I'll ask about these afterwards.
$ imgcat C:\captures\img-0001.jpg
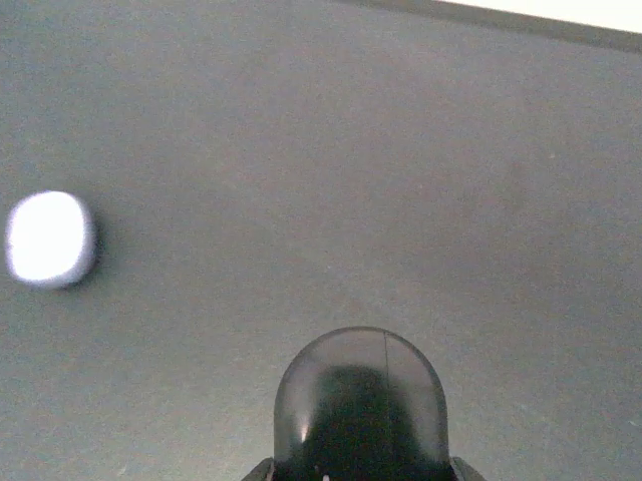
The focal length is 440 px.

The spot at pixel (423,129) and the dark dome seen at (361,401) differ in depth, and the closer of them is the dark dome seen at (361,401).
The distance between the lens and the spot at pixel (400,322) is 0.251 meters.
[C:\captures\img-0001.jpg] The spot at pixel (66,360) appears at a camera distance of 0.272 meters.
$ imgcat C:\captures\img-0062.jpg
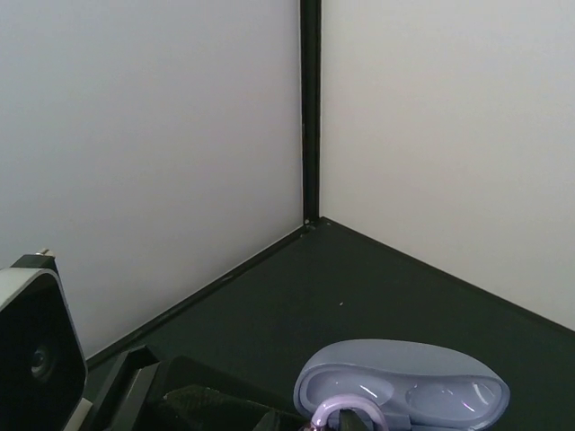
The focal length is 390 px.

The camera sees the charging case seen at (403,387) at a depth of 0.113 meters.
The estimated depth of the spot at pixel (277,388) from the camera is 0.543 meters.
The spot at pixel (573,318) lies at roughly 0.598 meters from the camera.
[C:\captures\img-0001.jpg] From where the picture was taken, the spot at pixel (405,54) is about 0.322 meters away.
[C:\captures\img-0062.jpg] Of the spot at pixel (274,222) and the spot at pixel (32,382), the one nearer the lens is the spot at pixel (32,382).
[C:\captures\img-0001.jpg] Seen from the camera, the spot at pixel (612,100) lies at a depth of 0.284 meters.
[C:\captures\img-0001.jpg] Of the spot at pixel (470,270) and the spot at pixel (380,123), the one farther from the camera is the spot at pixel (380,123).
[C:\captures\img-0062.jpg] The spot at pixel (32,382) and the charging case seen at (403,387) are 0.095 meters apart.
